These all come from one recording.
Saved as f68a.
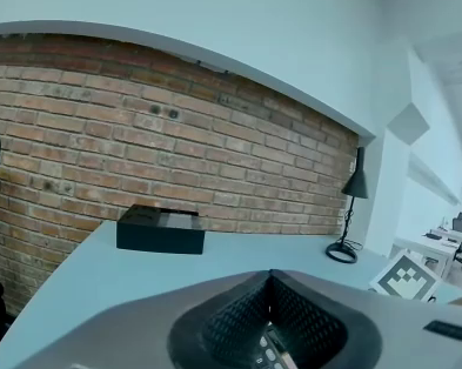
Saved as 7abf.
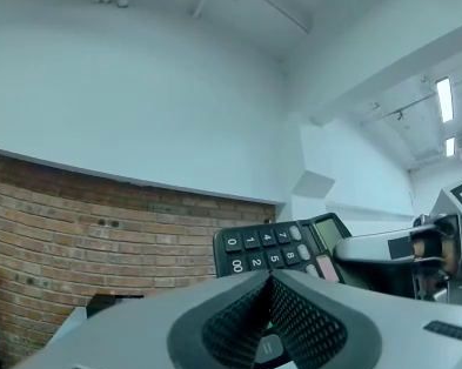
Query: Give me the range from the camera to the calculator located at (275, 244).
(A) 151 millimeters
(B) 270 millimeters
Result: A
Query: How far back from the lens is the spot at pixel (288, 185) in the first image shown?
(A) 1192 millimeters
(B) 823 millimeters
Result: B
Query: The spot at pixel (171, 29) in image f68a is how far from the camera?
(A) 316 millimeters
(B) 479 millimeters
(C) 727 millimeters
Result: B
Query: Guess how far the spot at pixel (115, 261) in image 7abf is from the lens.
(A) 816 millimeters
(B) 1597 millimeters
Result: A
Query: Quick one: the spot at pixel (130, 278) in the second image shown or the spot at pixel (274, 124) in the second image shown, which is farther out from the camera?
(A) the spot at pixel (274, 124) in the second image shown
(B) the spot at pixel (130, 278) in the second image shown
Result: A
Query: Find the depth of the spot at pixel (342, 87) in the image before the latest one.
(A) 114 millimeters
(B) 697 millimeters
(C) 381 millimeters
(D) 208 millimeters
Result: B
